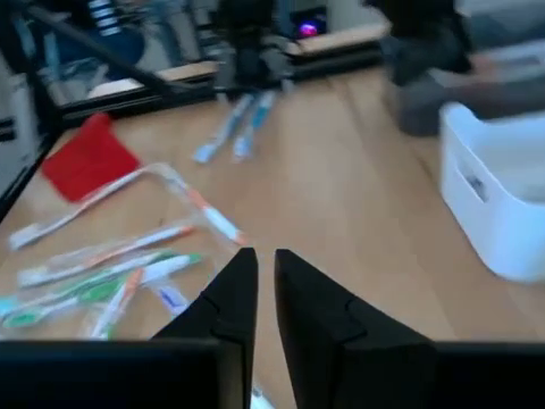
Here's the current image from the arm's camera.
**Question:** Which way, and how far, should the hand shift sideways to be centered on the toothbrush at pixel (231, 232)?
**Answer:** For the toothbrush at pixel (231, 232): 0.013 meters to the left.

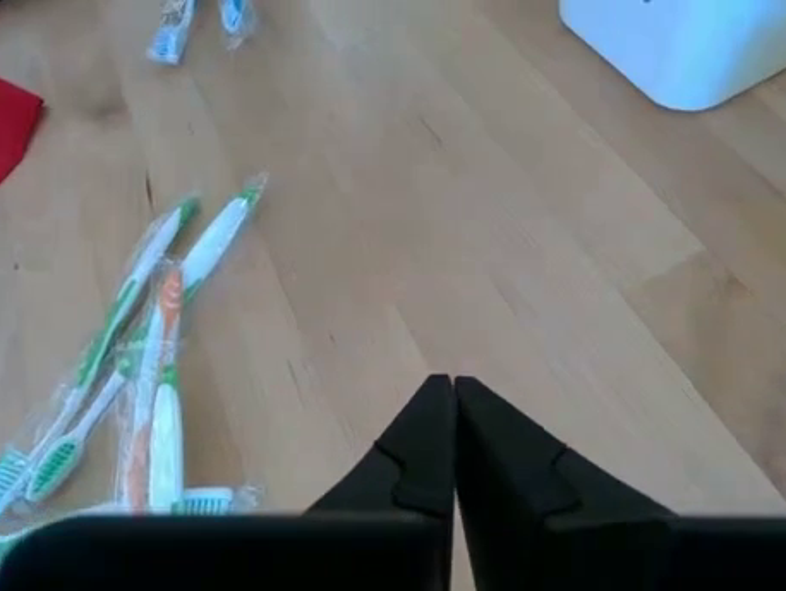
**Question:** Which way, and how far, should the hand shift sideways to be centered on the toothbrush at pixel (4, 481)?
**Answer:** For the toothbrush at pixel (4, 481): 0.192 meters to the left.

